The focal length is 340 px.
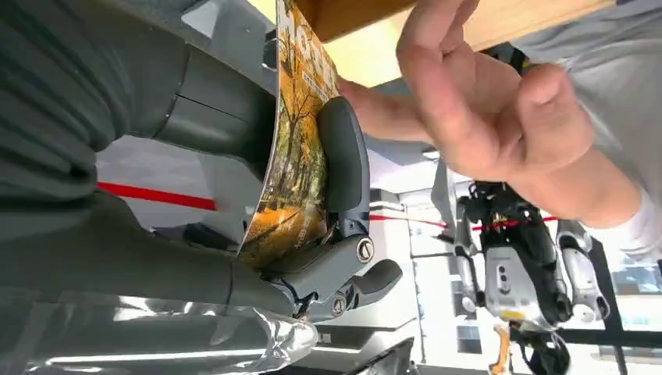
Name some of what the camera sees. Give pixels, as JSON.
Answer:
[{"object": "card", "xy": [297, 148]}]

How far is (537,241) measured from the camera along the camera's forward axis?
1.62 m

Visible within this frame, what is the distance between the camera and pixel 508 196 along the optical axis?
66.47 inches

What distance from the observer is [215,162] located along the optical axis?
1242 millimetres
